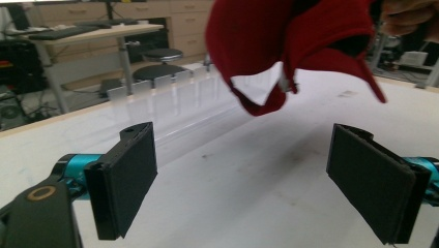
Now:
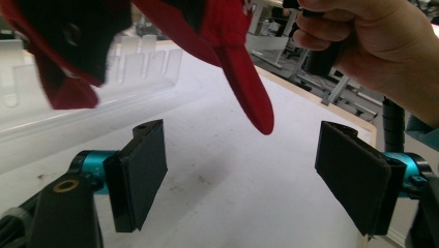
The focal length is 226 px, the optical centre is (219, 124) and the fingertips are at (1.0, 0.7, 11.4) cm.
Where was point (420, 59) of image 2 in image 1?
out of view
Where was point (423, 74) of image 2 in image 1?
out of view
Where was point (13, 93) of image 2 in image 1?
[176, 108]
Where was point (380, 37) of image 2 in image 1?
out of view
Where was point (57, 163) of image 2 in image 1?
[210, 149]
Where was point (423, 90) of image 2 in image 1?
out of view
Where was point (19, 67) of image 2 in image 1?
[180, 90]
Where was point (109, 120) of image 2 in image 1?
[231, 120]
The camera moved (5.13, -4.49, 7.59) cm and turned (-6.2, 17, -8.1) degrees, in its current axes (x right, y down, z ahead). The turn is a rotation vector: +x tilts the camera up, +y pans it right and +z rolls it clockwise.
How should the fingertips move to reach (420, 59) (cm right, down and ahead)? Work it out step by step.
Same point in image 1: out of view, so can't triangulate
Depth by eye ≈ 17.0 cm
Right of the camera ≈ 15.3 cm
Down from the camera ≈ -4.9 cm
Offset = (right, down, depth) − fingertips = (15.3, -4.9, 17.0) − (1.0, 0.7, 11.4) = (14.3, -5.6, 5.6) cm
Between the fingers? no
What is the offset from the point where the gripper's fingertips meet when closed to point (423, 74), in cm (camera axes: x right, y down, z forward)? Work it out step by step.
Same point in image 1: out of view, so can't triangulate
Depth by eye ≈ 17.4 cm
Right of the camera ≈ 15.9 cm
Down from the camera ≈ -3.8 cm
Offset = (right, down, depth) − fingertips = (15.9, -3.8, 17.4) − (1.0, 0.7, 11.4) = (14.9, -4.5, 6.0) cm
Between the fingers? no
